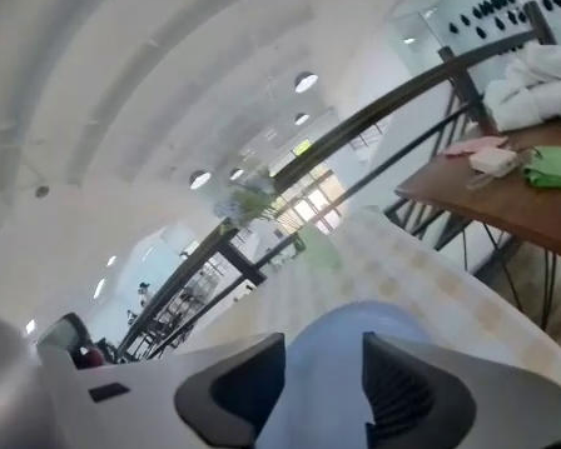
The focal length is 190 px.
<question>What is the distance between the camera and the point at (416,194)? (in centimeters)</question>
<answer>That's 45.0 cm.</answer>
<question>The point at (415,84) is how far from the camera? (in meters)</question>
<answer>I'd say 0.565 m.</answer>
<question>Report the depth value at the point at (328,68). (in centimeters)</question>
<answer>It's 425.0 cm away.</answer>
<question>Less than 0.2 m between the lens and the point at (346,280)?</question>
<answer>no</answer>
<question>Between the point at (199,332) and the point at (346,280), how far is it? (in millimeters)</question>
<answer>Best guess: 781 mm.</answer>
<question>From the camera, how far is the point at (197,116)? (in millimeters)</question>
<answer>Roughly 4201 mm from the viewpoint.</answer>
